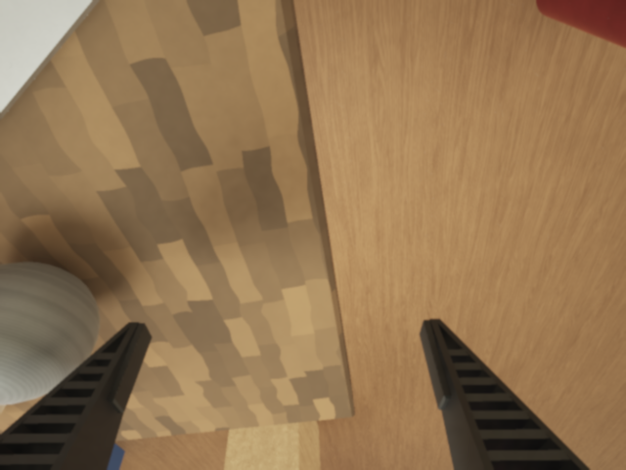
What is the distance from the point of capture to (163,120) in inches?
3.83

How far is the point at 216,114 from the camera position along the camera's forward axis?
9.7cm

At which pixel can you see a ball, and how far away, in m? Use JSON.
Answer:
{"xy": [42, 328], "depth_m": 0.104}

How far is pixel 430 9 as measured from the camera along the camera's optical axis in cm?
62.8

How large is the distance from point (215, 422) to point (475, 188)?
81.7 cm

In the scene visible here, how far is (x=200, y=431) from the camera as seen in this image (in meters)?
0.221

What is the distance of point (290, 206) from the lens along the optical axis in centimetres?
11.7

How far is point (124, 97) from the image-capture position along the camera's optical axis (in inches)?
3.66

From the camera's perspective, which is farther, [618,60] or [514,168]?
[514,168]

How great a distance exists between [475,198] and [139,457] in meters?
1.978

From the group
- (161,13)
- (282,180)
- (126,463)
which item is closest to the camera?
(161,13)

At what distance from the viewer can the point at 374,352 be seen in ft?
4.287

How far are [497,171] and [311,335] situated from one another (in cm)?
82.0

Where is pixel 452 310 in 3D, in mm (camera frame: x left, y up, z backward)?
(-438, -238, -1170)

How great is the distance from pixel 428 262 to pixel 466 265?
10.9 cm

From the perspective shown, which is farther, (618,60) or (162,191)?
(618,60)

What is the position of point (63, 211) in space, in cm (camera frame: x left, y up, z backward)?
(7.7, 0.7, -11.5)

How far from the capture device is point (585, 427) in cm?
181.2
